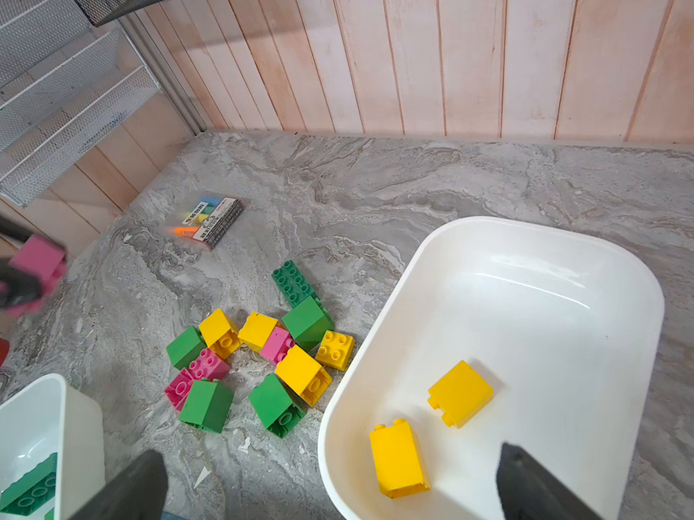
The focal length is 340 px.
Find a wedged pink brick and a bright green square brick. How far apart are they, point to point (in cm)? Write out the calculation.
Wedged pink brick: at (278, 344), depth: about 34.4 cm
Bright green square brick: at (204, 413), depth: about 32.9 cm
Offset across the image: about 9.1 cm
Depth offset = 34.4 - 32.9 = 1.5 cm
Total distance = sqrt(offset across the image^2 + depth offset^2) = sqrt(9.1^2 + 1.5^2) = 9.2 cm
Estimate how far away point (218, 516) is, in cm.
30.1
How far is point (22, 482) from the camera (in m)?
0.357
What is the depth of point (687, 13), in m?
0.305
